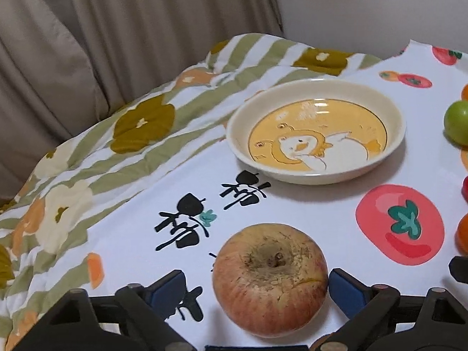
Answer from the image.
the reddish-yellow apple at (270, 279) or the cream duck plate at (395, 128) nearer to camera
The reddish-yellow apple

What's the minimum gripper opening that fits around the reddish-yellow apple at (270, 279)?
6.5 cm

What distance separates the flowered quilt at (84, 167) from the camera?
75.0 cm

